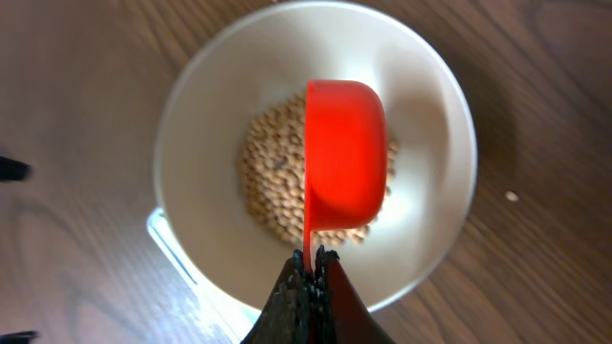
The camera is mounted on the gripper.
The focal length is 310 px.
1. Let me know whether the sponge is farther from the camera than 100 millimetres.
not found
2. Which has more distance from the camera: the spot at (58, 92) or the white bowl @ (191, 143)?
the spot at (58, 92)
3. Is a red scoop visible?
yes
